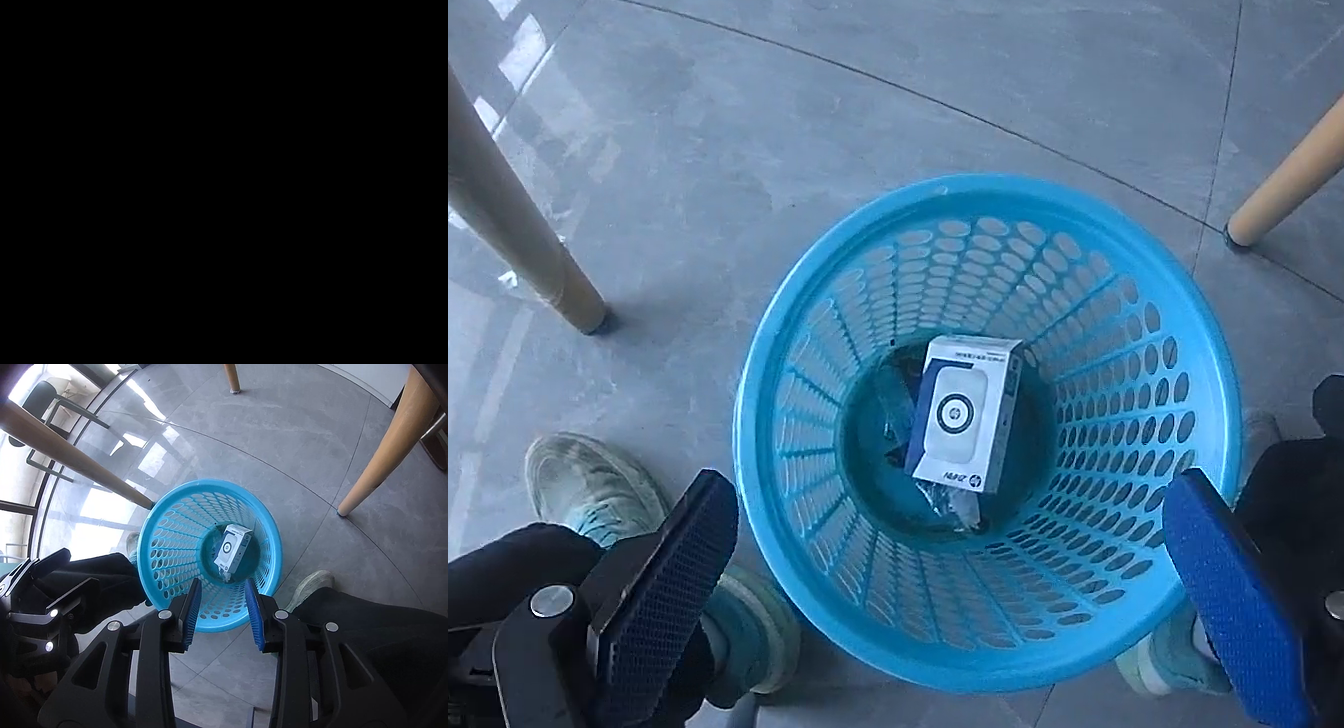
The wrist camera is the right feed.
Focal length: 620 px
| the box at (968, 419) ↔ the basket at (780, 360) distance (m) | 0.219 |
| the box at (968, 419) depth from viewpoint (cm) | 48.4 |
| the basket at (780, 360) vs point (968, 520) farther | point (968, 520) |
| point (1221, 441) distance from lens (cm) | 30.1 |
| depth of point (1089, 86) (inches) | 23.8 |
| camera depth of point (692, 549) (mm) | 96 |
